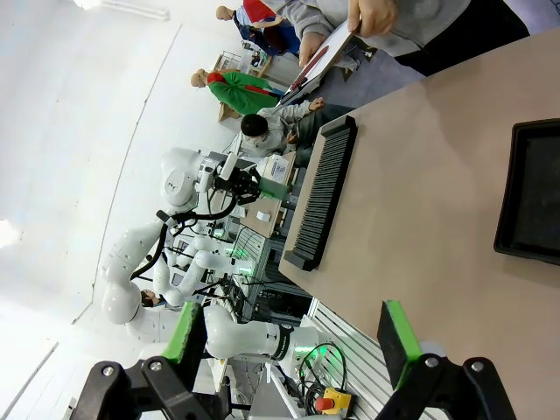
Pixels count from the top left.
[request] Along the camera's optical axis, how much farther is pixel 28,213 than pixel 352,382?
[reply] 331.7 cm.
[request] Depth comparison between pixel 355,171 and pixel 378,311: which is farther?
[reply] Pixel 355,171.
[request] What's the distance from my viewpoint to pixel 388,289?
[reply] 59.2 cm.
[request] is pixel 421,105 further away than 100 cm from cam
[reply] No.
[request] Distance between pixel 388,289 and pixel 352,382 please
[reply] 39.7 cm.
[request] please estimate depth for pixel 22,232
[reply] 409.1 cm.
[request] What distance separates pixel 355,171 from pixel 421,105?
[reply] 27.4 cm.
